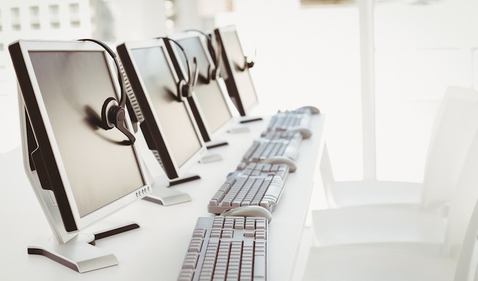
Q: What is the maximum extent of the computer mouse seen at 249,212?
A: About 0.10 meters.
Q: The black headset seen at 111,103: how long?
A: About 0.20 meters.
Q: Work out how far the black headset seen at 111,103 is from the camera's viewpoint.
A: About 1.52 meters.
